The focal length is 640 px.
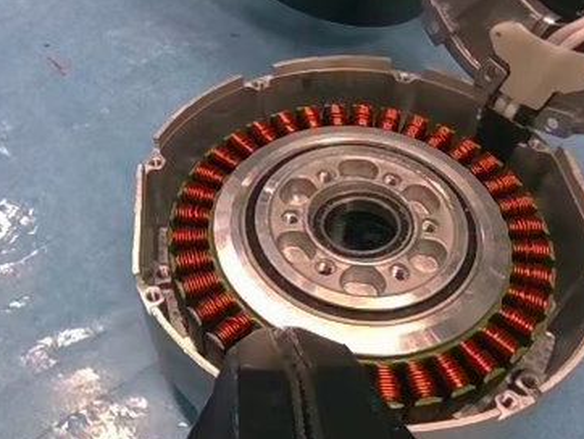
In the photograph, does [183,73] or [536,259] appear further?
[183,73]

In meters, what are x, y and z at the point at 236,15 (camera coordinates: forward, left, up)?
(0.230, 0.020, 0.071)

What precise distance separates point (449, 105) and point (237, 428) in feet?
0.373

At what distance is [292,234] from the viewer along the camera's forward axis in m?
0.134

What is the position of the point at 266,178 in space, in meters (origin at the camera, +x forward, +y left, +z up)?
(0.144, 0.006, 0.009)

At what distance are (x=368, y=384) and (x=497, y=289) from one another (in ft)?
0.190

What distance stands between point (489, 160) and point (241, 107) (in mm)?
59

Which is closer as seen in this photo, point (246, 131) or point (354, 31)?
point (246, 131)

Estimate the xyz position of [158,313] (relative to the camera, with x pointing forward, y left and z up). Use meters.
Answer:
(0.112, 0.024, -0.017)

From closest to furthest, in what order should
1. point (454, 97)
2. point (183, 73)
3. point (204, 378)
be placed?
point (204, 378) < point (454, 97) < point (183, 73)

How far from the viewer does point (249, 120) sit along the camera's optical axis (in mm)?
161

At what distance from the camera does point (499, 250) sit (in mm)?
136

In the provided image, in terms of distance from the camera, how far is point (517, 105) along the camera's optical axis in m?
0.151

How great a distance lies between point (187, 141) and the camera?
5.89 inches

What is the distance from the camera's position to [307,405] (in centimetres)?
7.4

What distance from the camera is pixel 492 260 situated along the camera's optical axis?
133mm

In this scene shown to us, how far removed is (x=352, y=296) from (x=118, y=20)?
152 mm

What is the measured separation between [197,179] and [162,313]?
0.137 feet

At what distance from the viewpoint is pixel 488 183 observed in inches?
5.82

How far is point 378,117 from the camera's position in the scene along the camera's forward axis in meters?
0.165

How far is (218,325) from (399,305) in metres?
0.035

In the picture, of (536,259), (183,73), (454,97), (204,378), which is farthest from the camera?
(183,73)

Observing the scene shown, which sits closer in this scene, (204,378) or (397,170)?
(204,378)
